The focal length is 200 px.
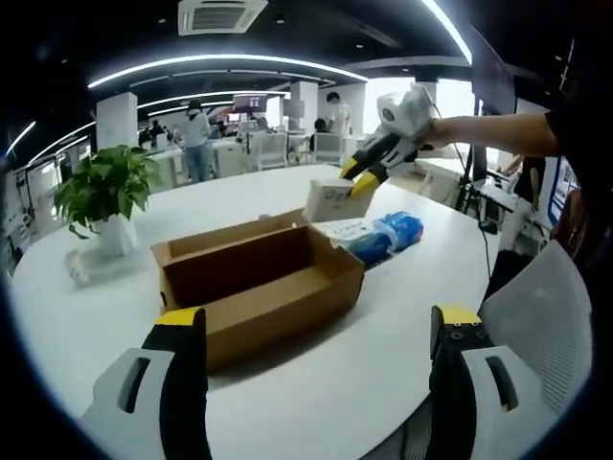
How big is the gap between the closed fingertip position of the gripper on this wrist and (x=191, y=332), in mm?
76

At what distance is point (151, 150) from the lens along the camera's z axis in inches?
144.20

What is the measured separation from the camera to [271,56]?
11.118 ft

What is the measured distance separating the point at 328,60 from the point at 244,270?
574.8cm

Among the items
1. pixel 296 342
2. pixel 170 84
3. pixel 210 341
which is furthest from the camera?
pixel 170 84

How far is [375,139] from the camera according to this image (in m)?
0.30

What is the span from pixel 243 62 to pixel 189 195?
4959 mm

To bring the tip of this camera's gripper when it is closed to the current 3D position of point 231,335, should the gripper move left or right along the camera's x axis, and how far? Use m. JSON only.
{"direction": "left", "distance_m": 0.094}

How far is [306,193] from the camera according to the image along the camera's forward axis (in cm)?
82.2

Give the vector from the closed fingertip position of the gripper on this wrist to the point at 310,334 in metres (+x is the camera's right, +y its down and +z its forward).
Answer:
(-0.004, 0.121, 0.150)

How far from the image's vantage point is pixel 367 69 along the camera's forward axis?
4356mm

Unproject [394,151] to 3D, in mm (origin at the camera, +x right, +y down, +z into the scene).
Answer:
(121, -107, 282)

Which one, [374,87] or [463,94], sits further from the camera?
[374,87]

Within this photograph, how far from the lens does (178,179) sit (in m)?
2.83

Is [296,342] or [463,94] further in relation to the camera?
[463,94]

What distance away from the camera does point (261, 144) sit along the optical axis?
8.968 feet

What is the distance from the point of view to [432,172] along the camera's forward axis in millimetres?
1992

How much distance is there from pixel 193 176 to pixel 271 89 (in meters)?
5.32

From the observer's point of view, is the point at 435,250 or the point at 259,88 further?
the point at 259,88

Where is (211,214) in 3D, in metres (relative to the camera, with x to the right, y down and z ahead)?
(-0.354, -0.027, 0.628)

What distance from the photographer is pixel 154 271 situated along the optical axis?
0.35m

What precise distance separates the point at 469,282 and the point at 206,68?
19.141ft

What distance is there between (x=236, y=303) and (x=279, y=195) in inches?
20.82

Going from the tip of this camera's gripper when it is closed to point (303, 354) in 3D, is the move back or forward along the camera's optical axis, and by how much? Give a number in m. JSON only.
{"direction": "forward", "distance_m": 0.119}

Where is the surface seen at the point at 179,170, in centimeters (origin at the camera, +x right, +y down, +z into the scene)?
(-228.0, -87.3, 278.6)

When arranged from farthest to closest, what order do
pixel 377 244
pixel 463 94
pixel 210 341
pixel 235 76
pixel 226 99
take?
pixel 226 99 > pixel 235 76 > pixel 463 94 > pixel 377 244 > pixel 210 341

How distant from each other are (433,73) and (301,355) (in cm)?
571.5
